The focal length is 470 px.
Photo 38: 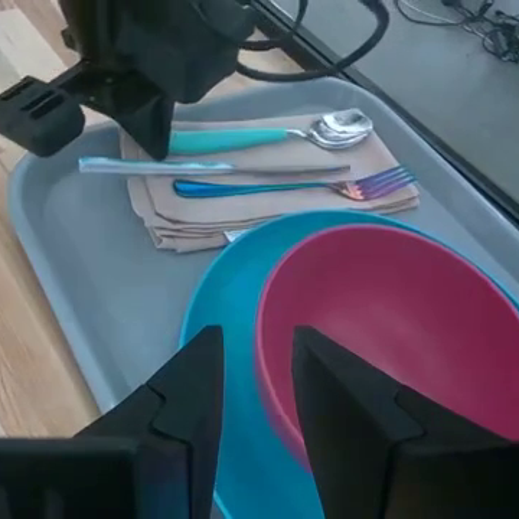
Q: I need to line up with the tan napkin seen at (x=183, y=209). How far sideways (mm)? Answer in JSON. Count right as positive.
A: {"right_mm": -35}
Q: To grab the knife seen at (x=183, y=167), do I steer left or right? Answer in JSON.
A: {"estimate": "left"}
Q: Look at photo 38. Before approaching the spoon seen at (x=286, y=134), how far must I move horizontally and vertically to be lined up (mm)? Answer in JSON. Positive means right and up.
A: {"right_mm": 52, "up_mm": 15}
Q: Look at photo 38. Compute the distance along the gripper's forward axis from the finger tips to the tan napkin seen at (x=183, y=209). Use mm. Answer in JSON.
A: {"estimate_mm": 250}
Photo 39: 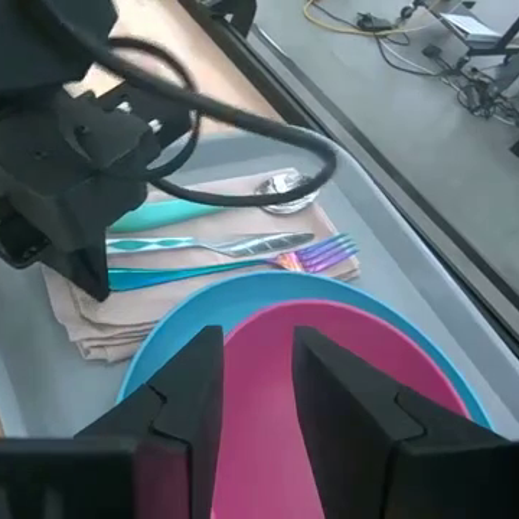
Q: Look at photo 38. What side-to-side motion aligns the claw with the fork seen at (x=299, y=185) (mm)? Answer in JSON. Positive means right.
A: {"right_mm": 58}
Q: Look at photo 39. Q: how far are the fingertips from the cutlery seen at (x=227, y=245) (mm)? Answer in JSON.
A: {"estimate_mm": 262}
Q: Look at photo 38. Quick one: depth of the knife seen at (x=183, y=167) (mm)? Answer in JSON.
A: {"estimate_mm": 368}
